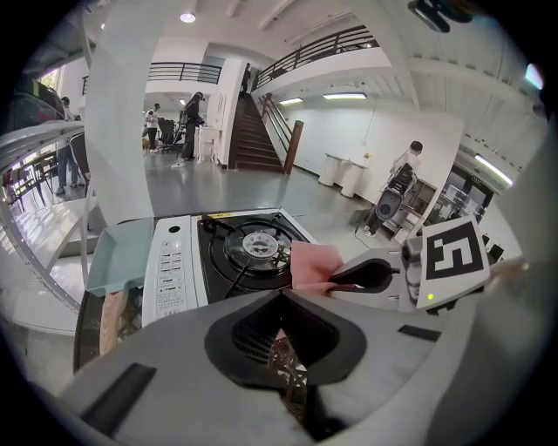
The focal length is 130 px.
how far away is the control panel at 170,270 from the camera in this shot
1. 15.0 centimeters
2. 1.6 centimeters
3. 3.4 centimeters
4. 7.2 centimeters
1.
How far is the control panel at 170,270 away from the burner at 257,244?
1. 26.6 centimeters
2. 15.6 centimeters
2.
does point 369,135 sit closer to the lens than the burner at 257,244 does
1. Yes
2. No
2.
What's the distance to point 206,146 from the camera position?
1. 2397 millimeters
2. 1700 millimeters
1.
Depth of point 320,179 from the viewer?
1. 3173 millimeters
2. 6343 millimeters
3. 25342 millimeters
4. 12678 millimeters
1.
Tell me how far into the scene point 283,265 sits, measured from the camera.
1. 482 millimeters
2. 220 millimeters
2.
